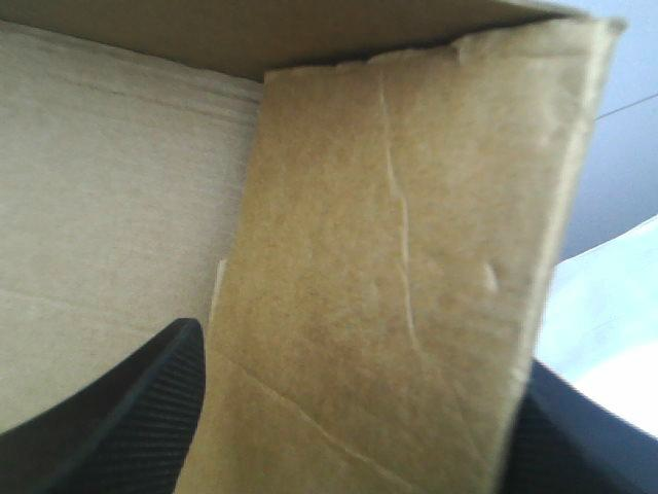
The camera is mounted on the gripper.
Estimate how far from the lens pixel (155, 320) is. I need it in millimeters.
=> 193mm
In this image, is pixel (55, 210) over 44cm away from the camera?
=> no
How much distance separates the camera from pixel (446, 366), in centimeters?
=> 9.8cm
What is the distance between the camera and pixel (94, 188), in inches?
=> 7.5in
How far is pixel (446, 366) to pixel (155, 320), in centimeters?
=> 13.0cm
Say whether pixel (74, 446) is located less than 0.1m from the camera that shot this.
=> yes
